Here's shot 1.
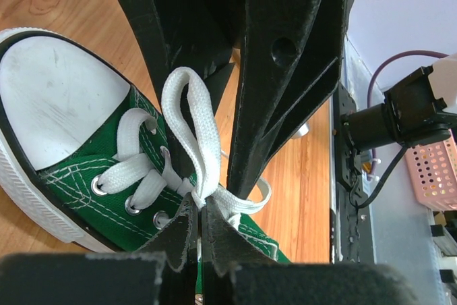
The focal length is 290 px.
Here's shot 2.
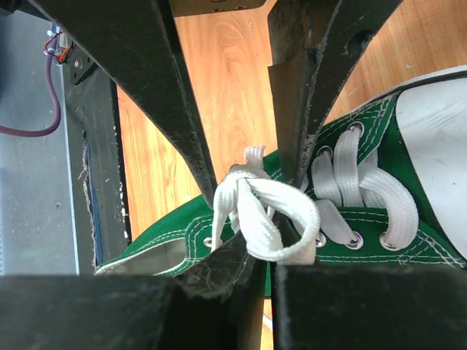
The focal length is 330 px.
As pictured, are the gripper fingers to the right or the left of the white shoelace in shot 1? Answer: right
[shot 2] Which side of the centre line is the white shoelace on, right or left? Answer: right
